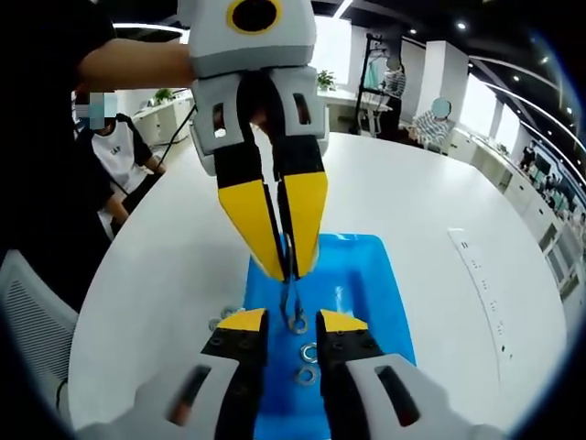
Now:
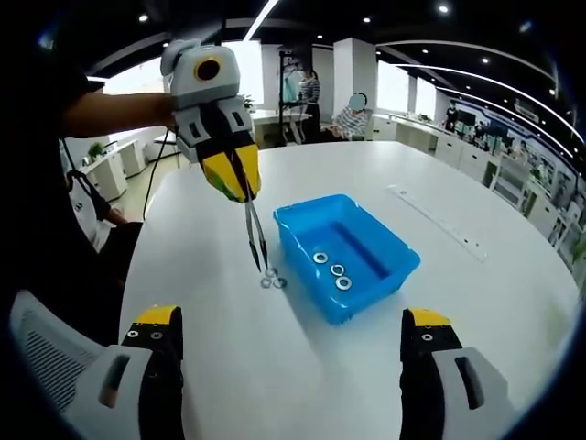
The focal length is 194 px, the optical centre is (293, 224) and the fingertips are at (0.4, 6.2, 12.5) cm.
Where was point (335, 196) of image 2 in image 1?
[369, 237]
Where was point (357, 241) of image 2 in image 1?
[364, 306]
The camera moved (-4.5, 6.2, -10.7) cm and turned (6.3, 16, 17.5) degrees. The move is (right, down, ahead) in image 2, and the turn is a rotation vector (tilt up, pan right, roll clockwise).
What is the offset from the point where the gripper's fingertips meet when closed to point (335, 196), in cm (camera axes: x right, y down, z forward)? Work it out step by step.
Match in image 1: (369, 237)
Lens distortion: small
Corrected for the turn = (369, 237) rotated by (-6.3, -16, -17.5) degrees = (316, 243)
Disparity in y = 243 − 196 = 47 px
Pixels from centre = 243 − 224 = 19 px
Depth = (focal length × move down − pixels from centre × move ahead) / disparity = (194 × 6.2 − 19 × (-10.7)) / 47 = (1202.8 − (-203.3)) / 47 = 1406.1 / 47 = 29.9 cm
Right of the camera ≈ 6.6 cm
Down from the camera ≈ -4.4 cm
Offset = (right, down, depth) − fingertips = (6.6, -4.4, 29.9) − (0.4, 6.2, 12.5) = (6.2, -10.6, 17.4) cm
Between the fingers? no
